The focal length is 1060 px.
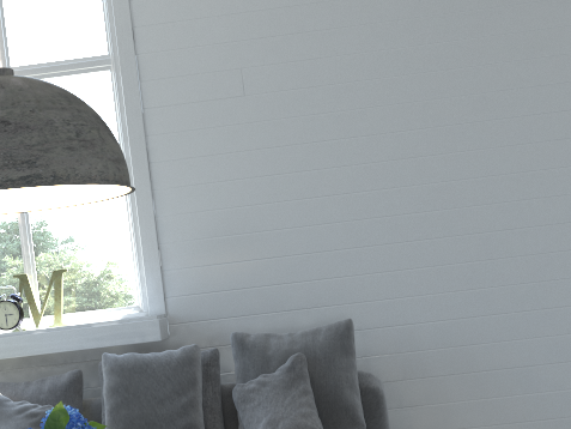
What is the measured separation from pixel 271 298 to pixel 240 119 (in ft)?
3.25

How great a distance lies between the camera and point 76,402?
5315 millimetres

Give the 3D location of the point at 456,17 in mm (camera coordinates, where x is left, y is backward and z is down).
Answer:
(-913, -5833, -1045)

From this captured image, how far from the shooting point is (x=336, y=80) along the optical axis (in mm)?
5829

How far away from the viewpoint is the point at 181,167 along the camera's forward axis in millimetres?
5822

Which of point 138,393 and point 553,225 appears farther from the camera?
point 553,225

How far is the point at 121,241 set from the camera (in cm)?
588

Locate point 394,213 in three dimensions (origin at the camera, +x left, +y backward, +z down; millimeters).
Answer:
(-587, -5775, 0)

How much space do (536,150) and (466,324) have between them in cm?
100

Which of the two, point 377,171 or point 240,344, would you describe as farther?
point 377,171

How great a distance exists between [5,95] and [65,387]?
313 centimetres

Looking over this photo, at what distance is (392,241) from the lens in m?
5.77

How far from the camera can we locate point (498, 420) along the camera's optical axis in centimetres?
569

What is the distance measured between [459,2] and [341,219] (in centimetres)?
131

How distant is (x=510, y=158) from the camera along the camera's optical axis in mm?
5775

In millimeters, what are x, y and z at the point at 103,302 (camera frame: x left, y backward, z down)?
(1012, -5858, 489)

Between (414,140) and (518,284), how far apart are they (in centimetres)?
95

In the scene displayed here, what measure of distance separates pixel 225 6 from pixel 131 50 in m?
0.57

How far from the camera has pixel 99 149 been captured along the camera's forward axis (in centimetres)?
252

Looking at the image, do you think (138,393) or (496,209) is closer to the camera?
(138,393)

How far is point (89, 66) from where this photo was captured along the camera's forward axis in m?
5.92
